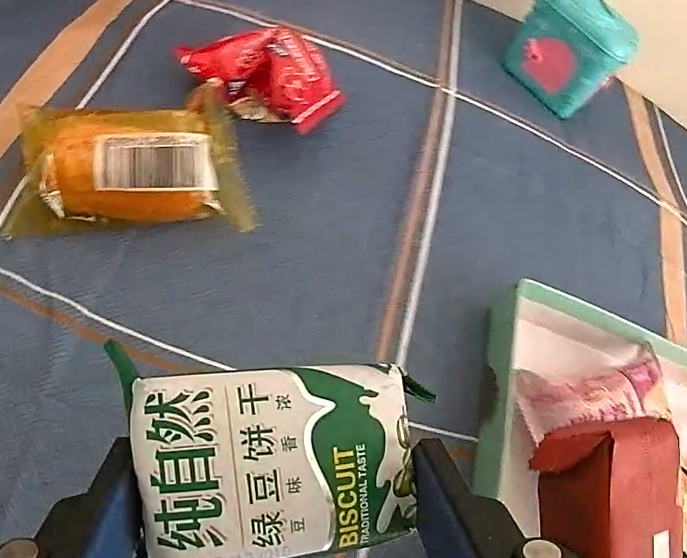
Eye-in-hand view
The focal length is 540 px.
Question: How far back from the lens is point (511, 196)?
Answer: about 0.32m

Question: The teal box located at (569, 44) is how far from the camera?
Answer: about 0.34m

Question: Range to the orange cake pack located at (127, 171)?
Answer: about 0.20m

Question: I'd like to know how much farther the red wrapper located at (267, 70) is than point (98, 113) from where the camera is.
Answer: about 0.05m

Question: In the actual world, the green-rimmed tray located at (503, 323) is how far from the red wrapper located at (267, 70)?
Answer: about 0.17m

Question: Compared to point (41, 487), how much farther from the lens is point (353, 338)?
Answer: about 0.07m

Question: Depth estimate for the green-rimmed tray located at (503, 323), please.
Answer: about 0.25m

